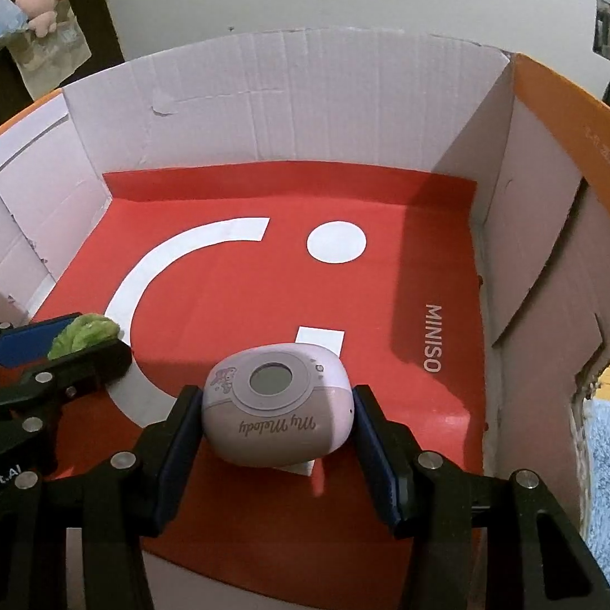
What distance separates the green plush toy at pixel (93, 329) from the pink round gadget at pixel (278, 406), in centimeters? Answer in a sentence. Between the green plush toy at pixel (93, 329) and the pink round gadget at pixel (278, 406), the distance is 9.6 cm.
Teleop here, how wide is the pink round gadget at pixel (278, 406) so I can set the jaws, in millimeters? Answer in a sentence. To grasp the pink round gadget at pixel (278, 406), the gripper must open about 48 mm.
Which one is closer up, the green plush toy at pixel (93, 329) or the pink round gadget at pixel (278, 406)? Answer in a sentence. Checking the green plush toy at pixel (93, 329) against the pink round gadget at pixel (278, 406), the one with less depth is the pink round gadget.
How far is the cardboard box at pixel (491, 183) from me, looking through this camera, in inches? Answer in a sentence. Measured from the camera, the cardboard box at pixel (491, 183) is 5.9 in away.
